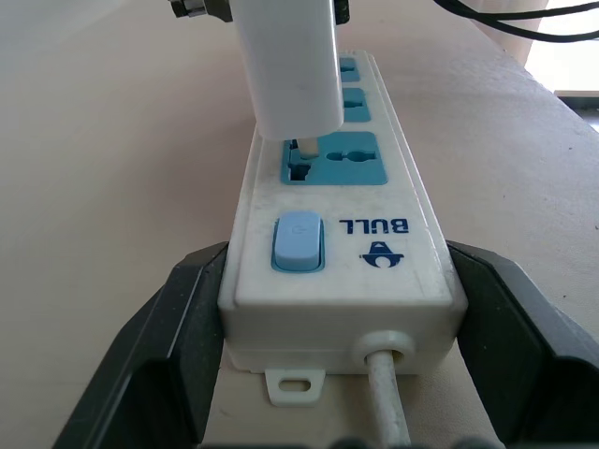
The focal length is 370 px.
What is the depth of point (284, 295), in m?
0.08
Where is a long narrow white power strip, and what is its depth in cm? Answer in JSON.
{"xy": [343, 272], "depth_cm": 8.6}
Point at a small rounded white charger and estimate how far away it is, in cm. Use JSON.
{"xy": [289, 65], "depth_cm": 8.4}
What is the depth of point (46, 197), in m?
0.16
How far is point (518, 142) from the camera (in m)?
0.19
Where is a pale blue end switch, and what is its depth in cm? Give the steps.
Position in the image: (297, 242)
Edges: (273, 240), (321, 242)
Apparent size = √((321 - 273)² + (242 - 240)²) = 48 px
Physical size ≈ 1.2 cm
Depth = focal length · physical size / apparent size = 370 · 1.2 / 48 = 9.2 cm
